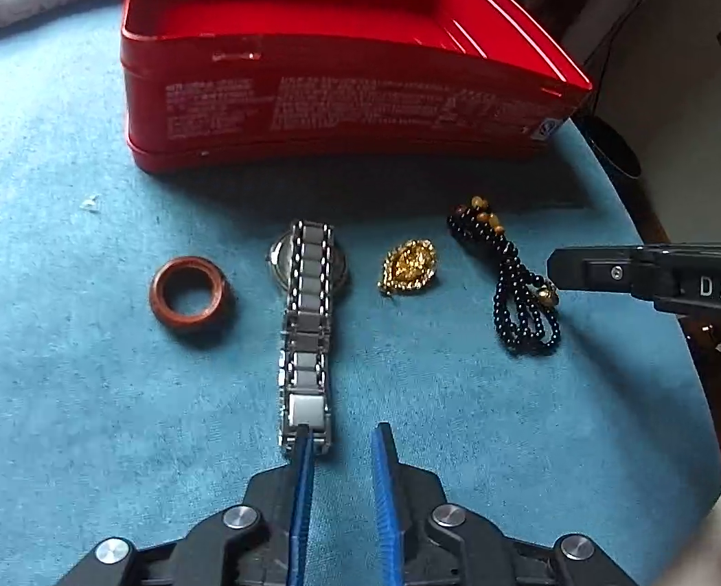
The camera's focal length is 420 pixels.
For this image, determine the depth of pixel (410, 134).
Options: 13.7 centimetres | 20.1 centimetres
20.1 centimetres
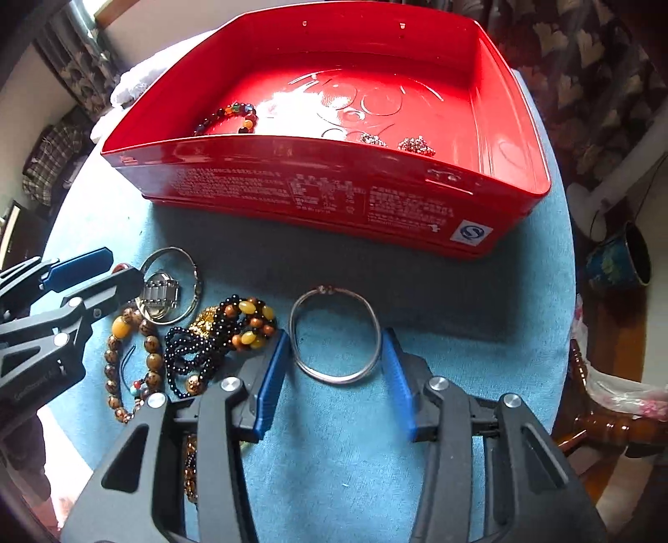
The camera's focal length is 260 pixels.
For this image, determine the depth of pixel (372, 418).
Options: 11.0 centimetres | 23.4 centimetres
11.0 centimetres
